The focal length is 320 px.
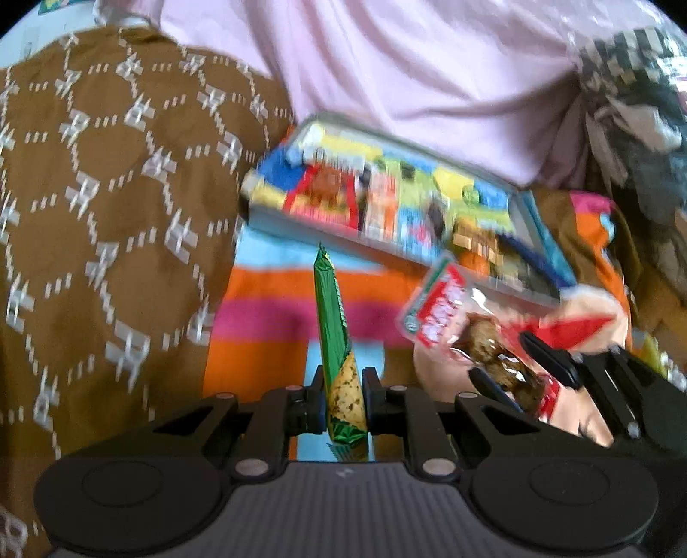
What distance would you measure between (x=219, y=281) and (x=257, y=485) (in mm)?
210

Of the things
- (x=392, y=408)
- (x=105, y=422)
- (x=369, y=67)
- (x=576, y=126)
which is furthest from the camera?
(x=576, y=126)

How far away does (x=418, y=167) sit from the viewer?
0.443 m

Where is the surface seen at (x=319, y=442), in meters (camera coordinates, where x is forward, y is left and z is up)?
(0.206, 0.018, -0.101)

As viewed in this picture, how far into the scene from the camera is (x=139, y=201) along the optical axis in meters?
0.198

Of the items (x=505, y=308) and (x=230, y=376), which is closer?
(x=230, y=376)

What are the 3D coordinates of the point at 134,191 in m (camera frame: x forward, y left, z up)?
(0.199, 0.166, 0.084)

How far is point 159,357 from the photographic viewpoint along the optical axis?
17.2 cm

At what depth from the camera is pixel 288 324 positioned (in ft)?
0.807

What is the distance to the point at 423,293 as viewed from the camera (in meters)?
0.193

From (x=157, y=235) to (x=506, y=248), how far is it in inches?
14.90

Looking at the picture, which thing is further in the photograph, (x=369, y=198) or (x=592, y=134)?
(x=592, y=134)

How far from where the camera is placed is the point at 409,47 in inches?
14.40

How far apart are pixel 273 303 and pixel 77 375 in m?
0.162

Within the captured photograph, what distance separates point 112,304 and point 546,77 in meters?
0.698

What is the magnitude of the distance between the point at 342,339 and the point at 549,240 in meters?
0.396

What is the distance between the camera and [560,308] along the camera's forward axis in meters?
0.339

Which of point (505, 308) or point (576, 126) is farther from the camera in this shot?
point (576, 126)

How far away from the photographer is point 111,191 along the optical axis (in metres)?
0.192

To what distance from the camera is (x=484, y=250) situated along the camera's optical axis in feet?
1.020

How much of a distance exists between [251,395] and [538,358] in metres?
0.195

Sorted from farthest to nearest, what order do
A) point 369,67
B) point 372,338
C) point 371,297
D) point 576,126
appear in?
1. point 576,126
2. point 369,67
3. point 371,297
4. point 372,338

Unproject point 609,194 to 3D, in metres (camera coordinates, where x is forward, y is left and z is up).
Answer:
(0.426, -0.502, 0.198)
